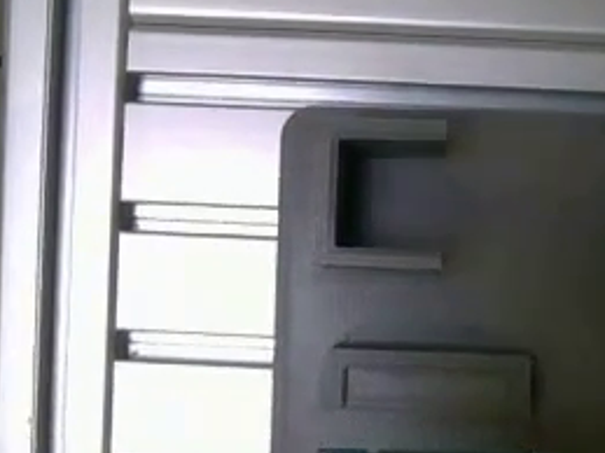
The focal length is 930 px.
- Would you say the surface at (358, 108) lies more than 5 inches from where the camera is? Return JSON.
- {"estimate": true}
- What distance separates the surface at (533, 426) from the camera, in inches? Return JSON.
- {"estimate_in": 10.6}
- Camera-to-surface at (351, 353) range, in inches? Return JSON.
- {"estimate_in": 10.4}
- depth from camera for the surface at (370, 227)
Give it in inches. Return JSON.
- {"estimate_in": 10.9}
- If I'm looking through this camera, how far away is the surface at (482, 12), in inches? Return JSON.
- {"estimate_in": 11.1}
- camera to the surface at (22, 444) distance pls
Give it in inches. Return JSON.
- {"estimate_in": 11.4}
